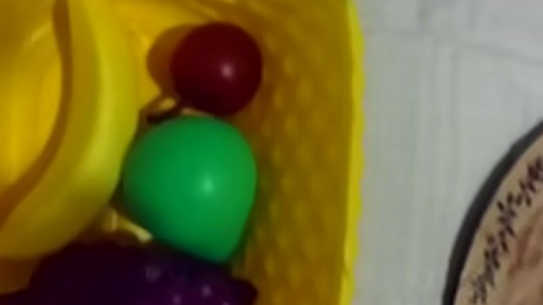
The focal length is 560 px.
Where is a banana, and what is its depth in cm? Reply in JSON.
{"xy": [76, 119], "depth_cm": 28.9}
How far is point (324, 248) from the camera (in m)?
0.239
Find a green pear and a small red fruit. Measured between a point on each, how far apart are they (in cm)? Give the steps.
Green pear: at (192, 184), depth: about 26.2 cm
Small red fruit: at (215, 66), depth: about 28.0 cm
Difference in the image plane: about 6.1 cm
Depth difference = 28.0 - 26.2 = 1.8 cm
Total distance = sqrt(difference in the image plane^2 + depth difference^2) = sqrt(6.1^2 + 1.8^2) = 6.4 cm
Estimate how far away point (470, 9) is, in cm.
34.3
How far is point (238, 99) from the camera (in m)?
0.289
